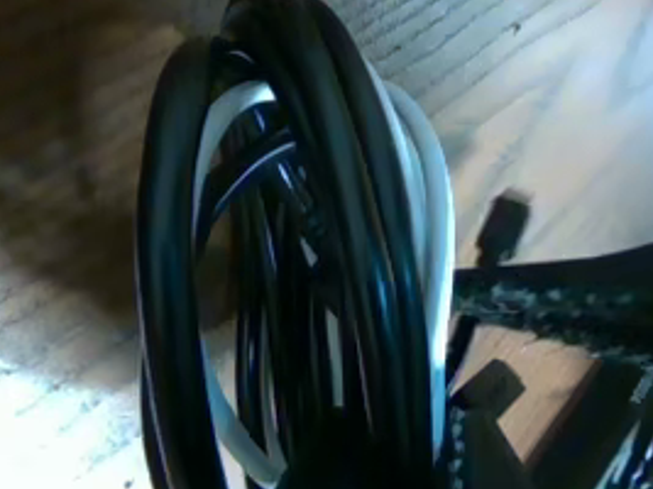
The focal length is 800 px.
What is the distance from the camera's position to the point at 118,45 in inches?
4.67

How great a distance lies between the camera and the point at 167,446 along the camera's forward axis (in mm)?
98

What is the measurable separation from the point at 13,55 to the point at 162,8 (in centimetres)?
2.4

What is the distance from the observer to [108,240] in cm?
13.2

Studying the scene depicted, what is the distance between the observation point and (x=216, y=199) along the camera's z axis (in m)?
0.134

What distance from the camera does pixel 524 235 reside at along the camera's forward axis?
0.266 m

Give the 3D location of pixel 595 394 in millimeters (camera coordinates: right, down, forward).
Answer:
(131, 73, 382)

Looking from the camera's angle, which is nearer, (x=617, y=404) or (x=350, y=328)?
(x=350, y=328)

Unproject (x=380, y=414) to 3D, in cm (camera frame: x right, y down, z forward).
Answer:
(0.6, 1.7, 8.3)

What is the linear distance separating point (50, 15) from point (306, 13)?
0.039 metres

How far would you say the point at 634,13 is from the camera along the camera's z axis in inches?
10.79

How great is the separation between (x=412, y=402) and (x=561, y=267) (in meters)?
0.076

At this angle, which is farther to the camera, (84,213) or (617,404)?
(617,404)

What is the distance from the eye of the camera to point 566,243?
0.996ft

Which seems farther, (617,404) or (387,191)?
(617,404)

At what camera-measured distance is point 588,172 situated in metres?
0.293

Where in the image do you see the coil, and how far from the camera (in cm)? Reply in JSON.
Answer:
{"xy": [284, 223], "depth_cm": 13.8}

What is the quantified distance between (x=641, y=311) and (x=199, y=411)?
0.279 feet
